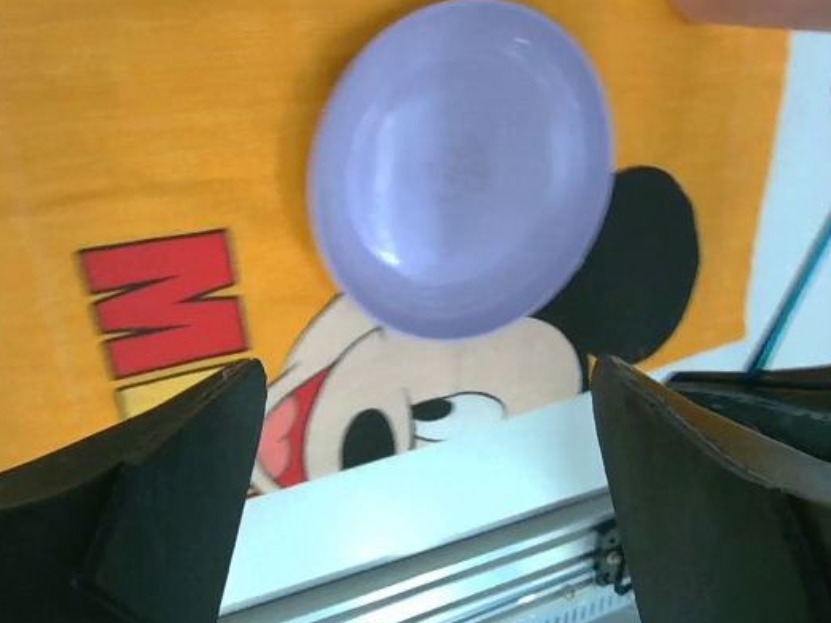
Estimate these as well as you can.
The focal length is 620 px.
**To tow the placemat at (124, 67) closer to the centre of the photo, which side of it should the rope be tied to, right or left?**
Right

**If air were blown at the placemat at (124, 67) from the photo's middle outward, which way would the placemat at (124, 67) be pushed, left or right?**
Left

